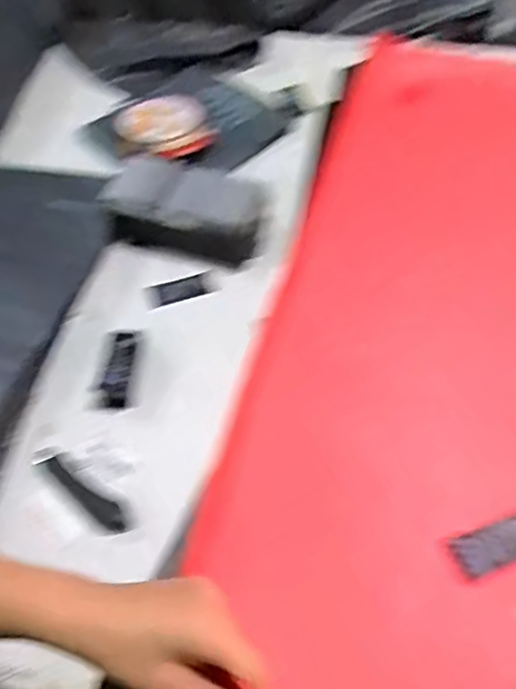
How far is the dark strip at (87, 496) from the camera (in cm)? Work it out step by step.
Opposite edges: (46, 454), (126, 531)
Real size ≈ 13.0 cm
Size in pixels = √((126 − 46)² + (531 − 454)²) = 111 px
Focal length ≈ 620 px
Depth = focal length × real size ÷ size in pixels = 620 × 13.0 ÷ 111 = 72.6 cm
